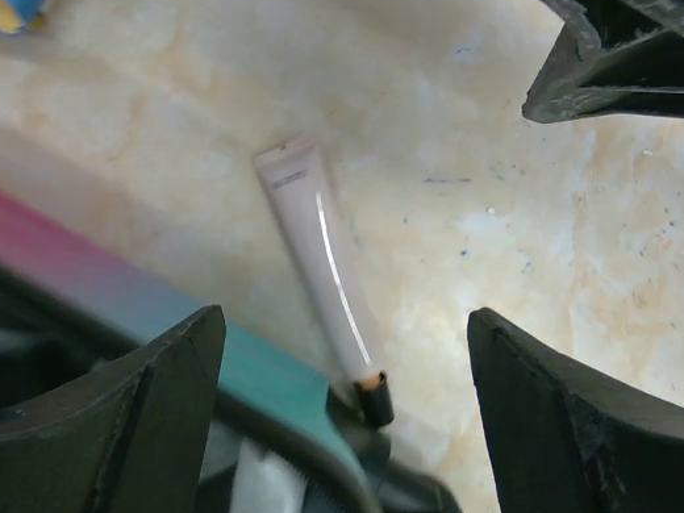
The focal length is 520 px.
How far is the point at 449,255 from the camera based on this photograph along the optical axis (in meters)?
0.272

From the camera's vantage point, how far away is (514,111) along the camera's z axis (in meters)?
0.261

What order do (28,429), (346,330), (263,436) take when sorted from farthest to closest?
(346,330) > (263,436) > (28,429)

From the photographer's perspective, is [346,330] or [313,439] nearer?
[313,439]

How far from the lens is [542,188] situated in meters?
0.266

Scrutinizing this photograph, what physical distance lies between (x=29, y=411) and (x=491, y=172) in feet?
0.772

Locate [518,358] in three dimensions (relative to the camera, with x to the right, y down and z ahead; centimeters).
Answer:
(3.6, 2.1, 10.5)

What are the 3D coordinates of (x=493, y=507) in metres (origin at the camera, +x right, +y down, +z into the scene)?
(0.086, 0.142, 0.289)

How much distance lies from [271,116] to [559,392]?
0.218 m

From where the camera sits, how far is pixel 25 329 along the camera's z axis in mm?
176

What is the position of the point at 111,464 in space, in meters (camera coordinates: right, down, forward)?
(-0.036, 0.033, 0.080)

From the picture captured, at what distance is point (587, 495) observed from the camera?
0.076 metres

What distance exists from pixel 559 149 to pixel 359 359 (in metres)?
0.149

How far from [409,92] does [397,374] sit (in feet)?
0.491

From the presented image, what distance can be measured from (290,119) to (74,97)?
0.116 m

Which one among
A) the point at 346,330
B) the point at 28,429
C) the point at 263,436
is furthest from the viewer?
the point at 346,330

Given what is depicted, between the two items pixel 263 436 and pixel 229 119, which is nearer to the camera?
pixel 263 436

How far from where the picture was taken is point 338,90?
0.264 metres

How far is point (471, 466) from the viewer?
11.27 inches

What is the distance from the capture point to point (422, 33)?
25.9 centimetres

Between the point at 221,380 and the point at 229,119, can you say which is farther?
the point at 229,119

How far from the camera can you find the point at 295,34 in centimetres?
26.2

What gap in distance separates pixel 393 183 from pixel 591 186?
102mm
